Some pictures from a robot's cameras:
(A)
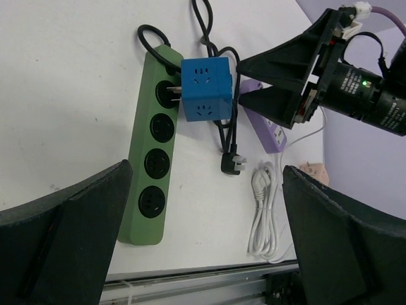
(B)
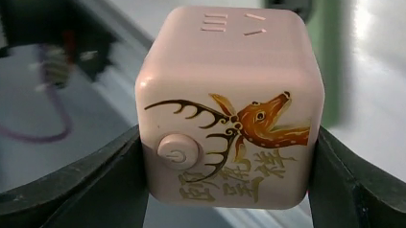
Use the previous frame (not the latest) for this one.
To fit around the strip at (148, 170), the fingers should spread 5.3 cm.
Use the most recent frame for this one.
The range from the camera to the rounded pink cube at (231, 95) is 10.8 cm.
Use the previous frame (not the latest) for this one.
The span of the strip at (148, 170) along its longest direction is 21.8 cm.
